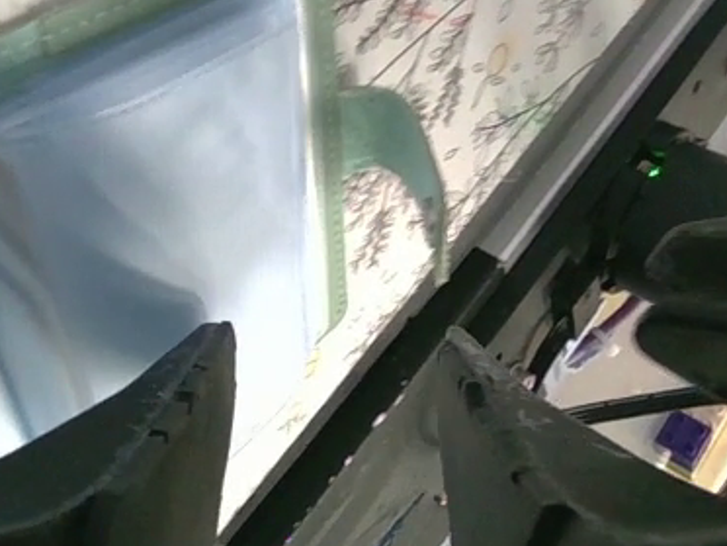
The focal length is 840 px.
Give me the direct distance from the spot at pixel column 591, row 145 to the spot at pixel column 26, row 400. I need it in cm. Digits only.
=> 22.0
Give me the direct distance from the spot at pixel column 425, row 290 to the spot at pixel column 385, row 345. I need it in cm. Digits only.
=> 2.1
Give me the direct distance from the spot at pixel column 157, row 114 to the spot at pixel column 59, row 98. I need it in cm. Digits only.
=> 1.8
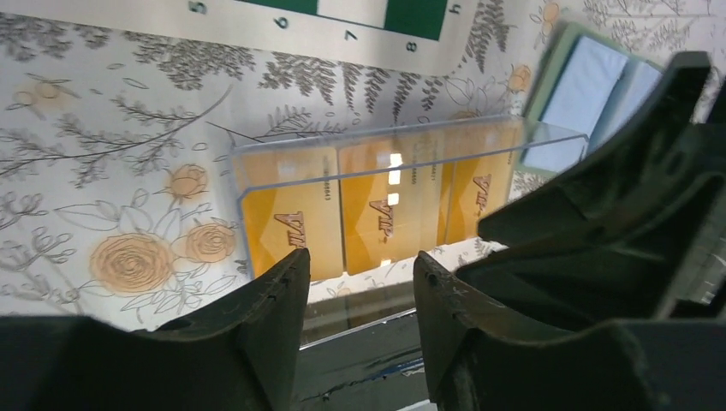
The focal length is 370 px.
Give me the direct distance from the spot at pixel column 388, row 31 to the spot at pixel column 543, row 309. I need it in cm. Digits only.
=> 16.1
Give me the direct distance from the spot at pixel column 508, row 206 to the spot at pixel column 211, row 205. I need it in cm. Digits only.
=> 16.3
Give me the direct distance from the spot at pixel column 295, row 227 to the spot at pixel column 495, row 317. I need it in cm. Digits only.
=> 15.1
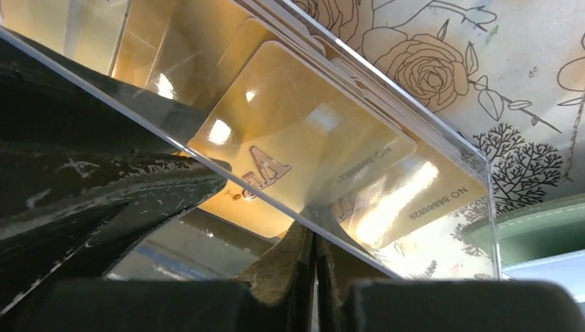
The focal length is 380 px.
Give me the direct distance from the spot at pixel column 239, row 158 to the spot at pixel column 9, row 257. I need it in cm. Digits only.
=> 6.7
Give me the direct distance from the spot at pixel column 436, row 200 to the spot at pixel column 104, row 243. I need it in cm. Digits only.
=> 10.3
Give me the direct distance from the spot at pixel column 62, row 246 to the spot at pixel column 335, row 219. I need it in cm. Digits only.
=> 8.5
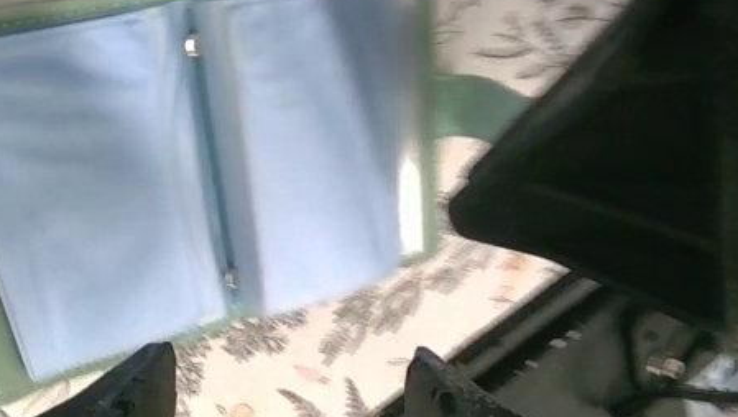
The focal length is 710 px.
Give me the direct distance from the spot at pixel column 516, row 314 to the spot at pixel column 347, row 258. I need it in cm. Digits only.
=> 10.7
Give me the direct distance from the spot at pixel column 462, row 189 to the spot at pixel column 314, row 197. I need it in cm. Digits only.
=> 4.5
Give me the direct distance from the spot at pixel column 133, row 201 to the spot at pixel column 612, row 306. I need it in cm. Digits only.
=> 23.0
